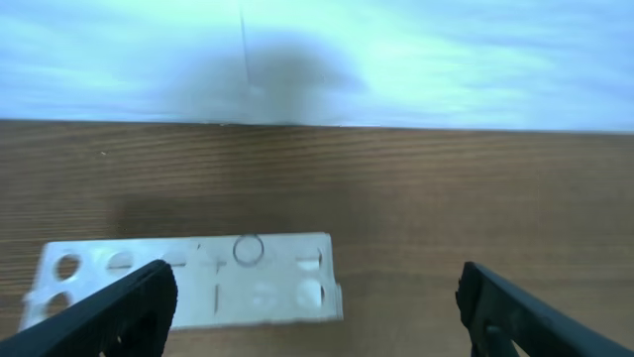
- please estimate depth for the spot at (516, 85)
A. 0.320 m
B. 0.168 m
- A.
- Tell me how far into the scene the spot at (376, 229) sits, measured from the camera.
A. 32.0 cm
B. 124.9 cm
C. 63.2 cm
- A.
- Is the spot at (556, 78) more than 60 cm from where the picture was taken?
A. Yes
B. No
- B.
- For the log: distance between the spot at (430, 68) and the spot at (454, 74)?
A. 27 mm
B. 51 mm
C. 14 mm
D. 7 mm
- A.
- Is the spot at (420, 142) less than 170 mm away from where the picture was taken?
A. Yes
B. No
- B.
